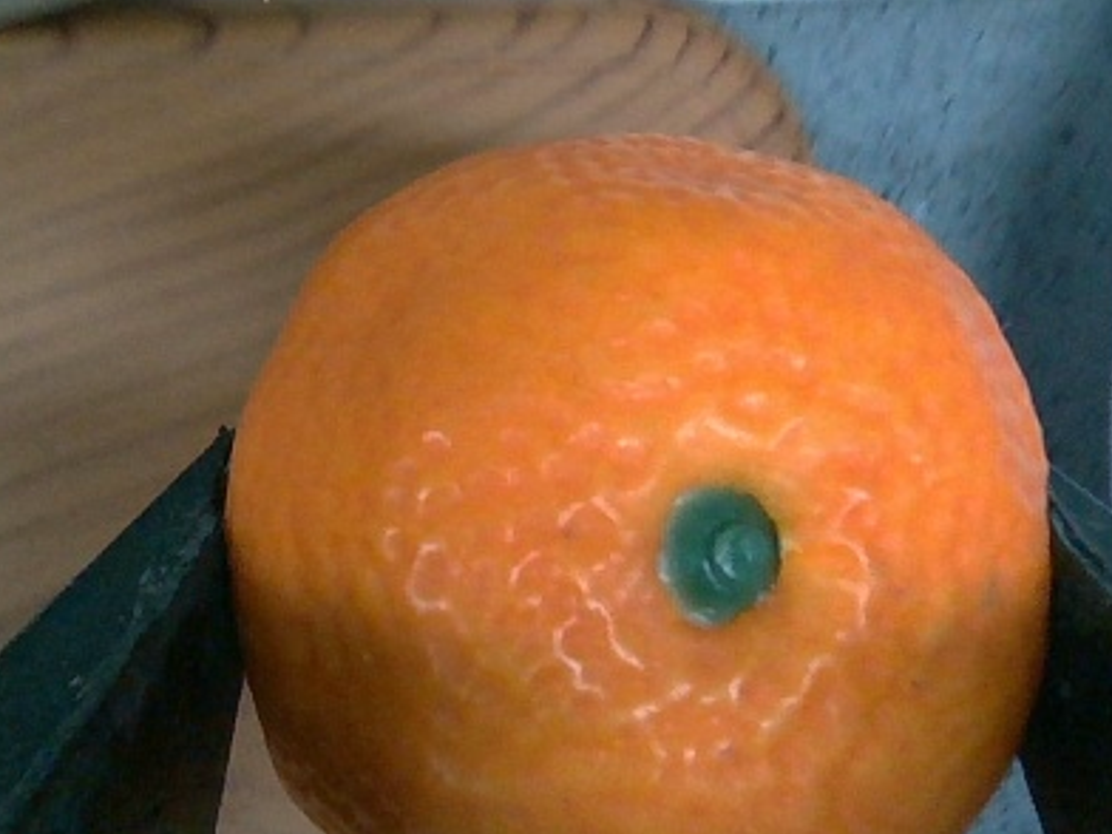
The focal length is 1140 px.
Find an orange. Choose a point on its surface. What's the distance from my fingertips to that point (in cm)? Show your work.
Where the fingertips would meet: at (621, 491), depth ≈ 10.2 cm
Orange: at (636, 526), depth ≈ 7.3 cm
Ahead = object depth - fingertip depth = 7.3 - 10.2 = -2.9 cm
Right of the fingertips ≈ -0.2 cm
Down from the fingertips ≈ -0.3 cm
Straight-line distance = √(ahead² + right² + down²) = √((-2.9)² + (-0.2)² + (-0.3)²) = 2.9 cm
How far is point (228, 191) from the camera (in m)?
0.160
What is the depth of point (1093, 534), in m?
0.087
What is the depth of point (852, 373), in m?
0.078
